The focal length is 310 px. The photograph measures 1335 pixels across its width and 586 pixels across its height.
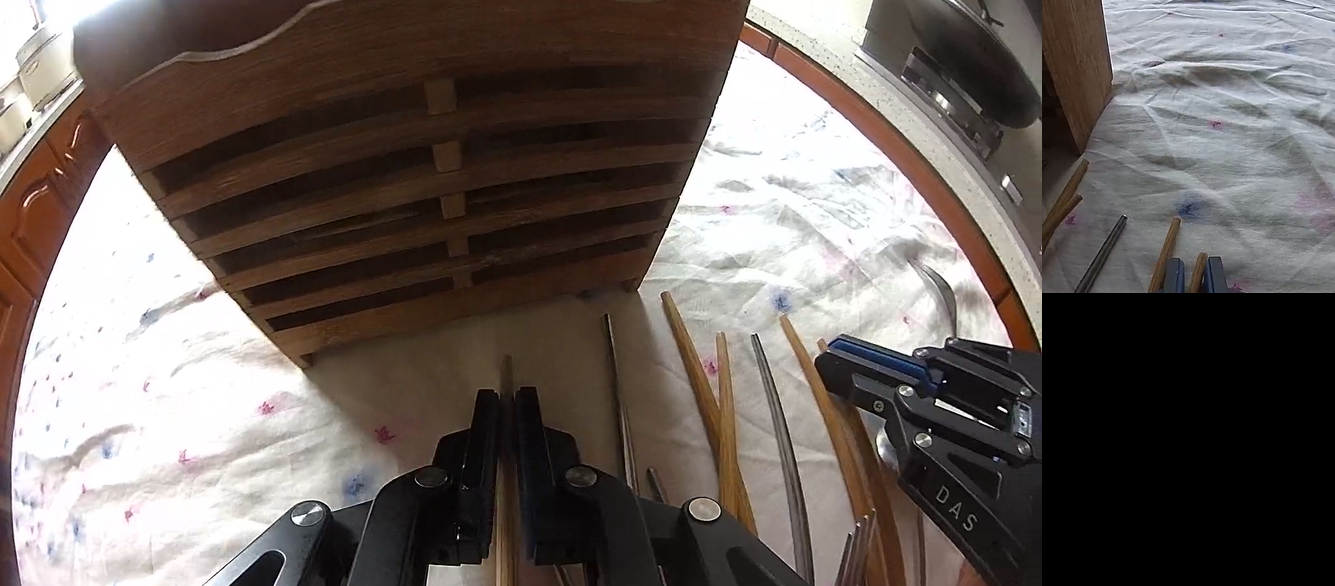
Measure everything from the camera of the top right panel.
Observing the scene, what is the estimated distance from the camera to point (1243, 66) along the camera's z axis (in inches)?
8.90

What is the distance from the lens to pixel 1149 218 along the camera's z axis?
0.461ft

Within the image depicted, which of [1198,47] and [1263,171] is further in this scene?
[1198,47]

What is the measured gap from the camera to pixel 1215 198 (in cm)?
14.7

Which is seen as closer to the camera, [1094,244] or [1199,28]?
[1094,244]

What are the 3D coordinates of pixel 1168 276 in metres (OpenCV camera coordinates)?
(-0.008, 0.047, 0.105)

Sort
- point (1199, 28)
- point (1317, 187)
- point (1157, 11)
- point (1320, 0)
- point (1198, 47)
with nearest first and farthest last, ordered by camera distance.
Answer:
point (1317, 187) → point (1198, 47) → point (1199, 28) → point (1157, 11) → point (1320, 0)

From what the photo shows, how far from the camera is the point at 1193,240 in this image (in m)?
0.132

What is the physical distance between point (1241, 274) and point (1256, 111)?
4.11 inches

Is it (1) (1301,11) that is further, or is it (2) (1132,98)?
(1) (1301,11)

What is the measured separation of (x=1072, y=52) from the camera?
0.148 m

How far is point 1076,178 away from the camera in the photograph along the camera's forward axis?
157 mm

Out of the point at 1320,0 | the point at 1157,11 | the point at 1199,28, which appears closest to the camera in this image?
the point at 1199,28

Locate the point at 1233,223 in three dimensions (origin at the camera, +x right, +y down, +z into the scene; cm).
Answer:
(2.1, 3.5, 13.7)

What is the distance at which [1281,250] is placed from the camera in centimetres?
12.6

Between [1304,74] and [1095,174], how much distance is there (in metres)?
0.165

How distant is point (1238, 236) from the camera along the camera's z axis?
5.21 inches

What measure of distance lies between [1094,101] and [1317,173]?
13.5 cm

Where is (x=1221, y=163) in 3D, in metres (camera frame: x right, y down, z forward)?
(0.018, 0.009, 0.162)

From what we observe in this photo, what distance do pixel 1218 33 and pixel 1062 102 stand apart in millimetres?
170

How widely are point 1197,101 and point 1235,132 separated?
1.44 inches

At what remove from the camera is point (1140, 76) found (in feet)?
0.725

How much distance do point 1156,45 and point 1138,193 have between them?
0.151 metres
